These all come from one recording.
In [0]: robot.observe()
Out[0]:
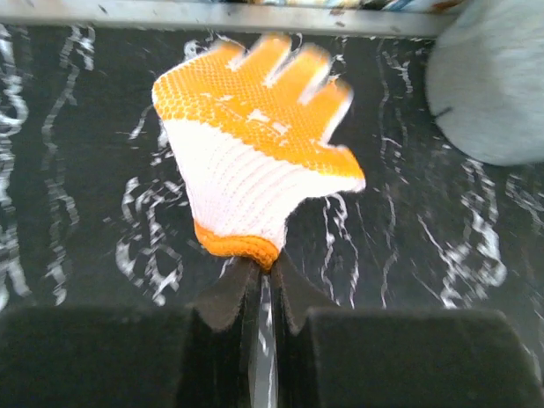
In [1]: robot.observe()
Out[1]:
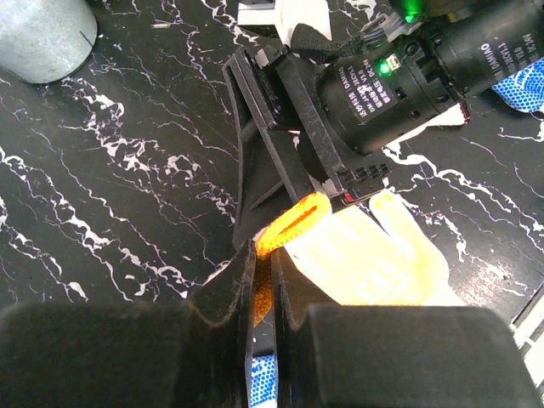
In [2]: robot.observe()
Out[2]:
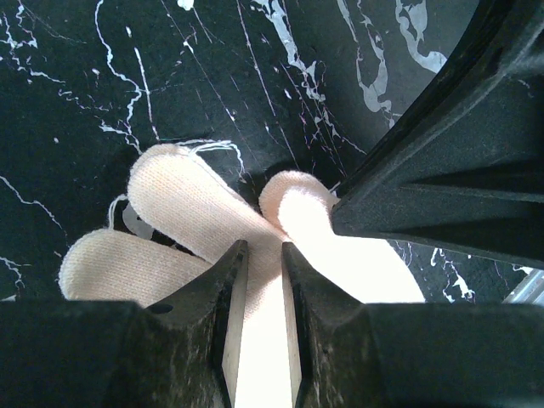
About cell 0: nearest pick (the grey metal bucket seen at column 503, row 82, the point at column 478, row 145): the grey metal bucket seen at column 503, row 82
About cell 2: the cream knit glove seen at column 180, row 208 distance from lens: 13 cm
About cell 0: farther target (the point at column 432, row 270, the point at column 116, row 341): the point at column 432, row 270
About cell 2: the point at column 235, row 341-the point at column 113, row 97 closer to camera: the point at column 235, row 341
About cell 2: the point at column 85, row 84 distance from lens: 13 cm
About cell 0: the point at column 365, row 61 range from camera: 30 cm
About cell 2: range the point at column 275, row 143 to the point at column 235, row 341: 9 cm
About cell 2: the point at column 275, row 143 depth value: 16 cm
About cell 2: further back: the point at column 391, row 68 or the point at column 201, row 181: the point at column 391, row 68
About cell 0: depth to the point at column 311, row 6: 30 cm
